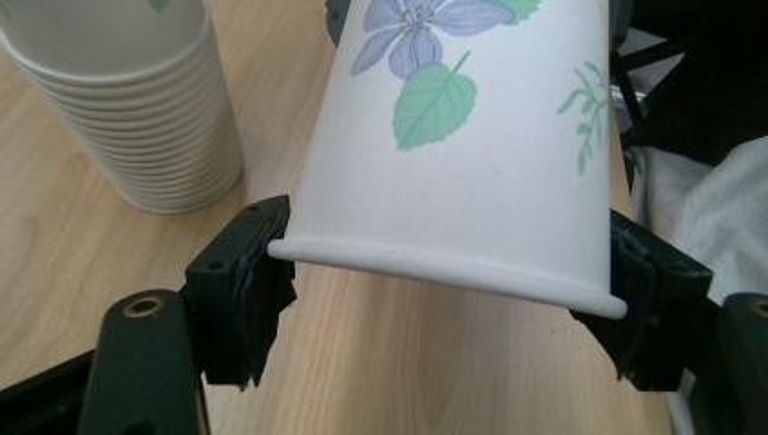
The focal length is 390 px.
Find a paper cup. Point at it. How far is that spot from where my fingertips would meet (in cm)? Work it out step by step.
Where the fingertips would meet: pixel (418, 224), depth ≈ 11.2 cm
Paper cup: pixel (451, 196), depth ≈ 6.4 cm
Forward = object depth - fingertip depth = 6.4 - 11.2 = -4.8 cm
Right of the fingertips ≈ 0.1 cm
Down from the fingertips ≈ -0.5 cm
Distance = √(forward² + right² + down²) = √((-4.8)² + 0.1² + (-0.5)²) = 4.8 cm
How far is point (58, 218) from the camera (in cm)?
20.7
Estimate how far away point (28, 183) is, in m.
0.213
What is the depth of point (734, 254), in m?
0.230
